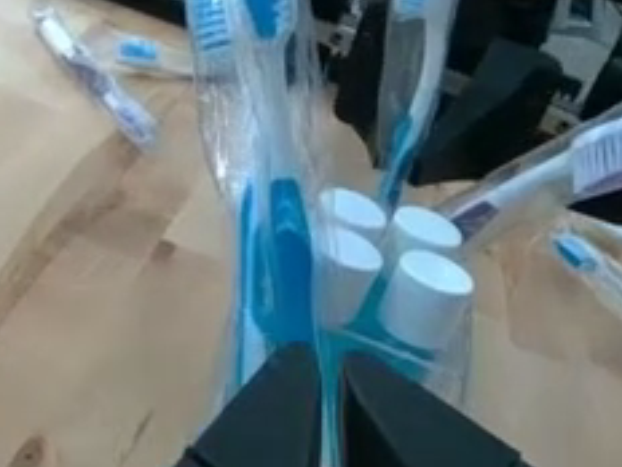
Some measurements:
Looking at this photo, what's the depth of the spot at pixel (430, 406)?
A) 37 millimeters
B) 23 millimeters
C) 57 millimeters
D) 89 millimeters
D

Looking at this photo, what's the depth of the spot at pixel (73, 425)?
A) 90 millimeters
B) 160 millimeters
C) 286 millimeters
C

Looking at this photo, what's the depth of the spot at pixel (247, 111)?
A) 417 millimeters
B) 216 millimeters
B

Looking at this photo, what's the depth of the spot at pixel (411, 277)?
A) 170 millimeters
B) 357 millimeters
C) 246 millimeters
C

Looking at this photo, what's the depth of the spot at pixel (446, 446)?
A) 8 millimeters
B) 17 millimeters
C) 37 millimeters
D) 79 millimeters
D

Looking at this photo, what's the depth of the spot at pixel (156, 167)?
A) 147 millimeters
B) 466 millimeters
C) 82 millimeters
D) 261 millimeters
B

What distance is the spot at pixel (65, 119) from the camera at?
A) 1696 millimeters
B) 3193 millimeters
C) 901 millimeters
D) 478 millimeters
D

